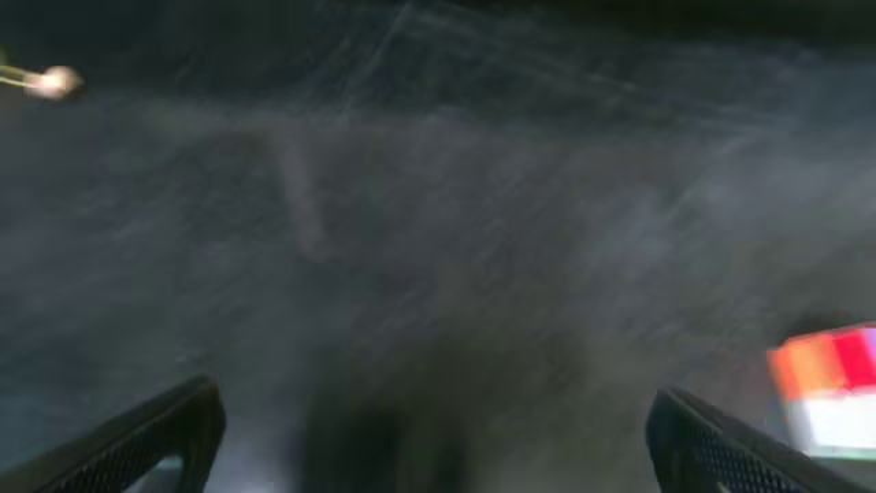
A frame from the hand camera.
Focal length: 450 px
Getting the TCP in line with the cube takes 19 centimetres to the right and 9 centimetres down.
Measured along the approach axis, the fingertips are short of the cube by 9 centimetres.
